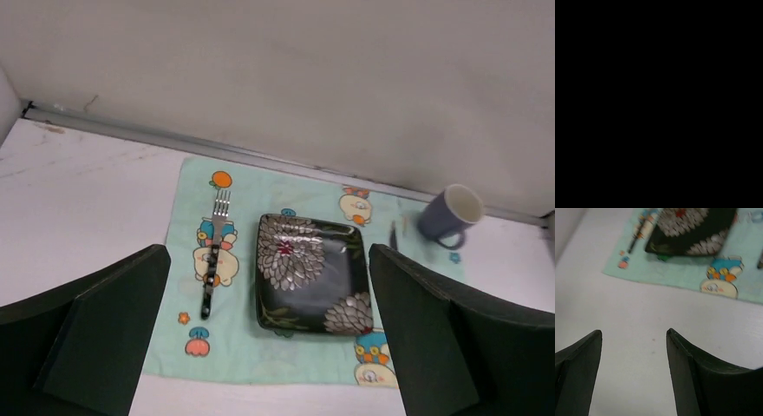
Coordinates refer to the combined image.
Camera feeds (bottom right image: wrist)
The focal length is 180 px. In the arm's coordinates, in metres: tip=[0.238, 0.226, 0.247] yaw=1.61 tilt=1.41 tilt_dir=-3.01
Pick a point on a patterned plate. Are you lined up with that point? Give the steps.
Patterned plate: at (689, 220)
Spot straight below the gripper: (700, 373)
Error right in the image ≈ 0.042 m (measured parallel to the ground, though from here the point appears left of the landing spot)
Error up in the image ≈ 0.352 m
Image right, in the arm's axes = (cos(yaw), sin(yaw)) = (cos(1.61), sin(1.61)) = (-0.039, 0.999)
Image up, in the arm's axes = (-sin(yaw), cos(yaw)) = (-0.999, -0.039)
Move = error right × image right + error up × image up = 0.042 × (-0.039, 0.999) + 0.352 × (-0.999, -0.039) = (-0.353, 0.028) m
Goal = tip + move = (0.238, 0.226) + (-0.353, 0.028) = (-0.115, 0.254) m
Distance to move = √((-0.353)² + 0.028²) = 0.354 m
Lined up (within 0.02 m)? 0.354 ≥ 0.02, so no
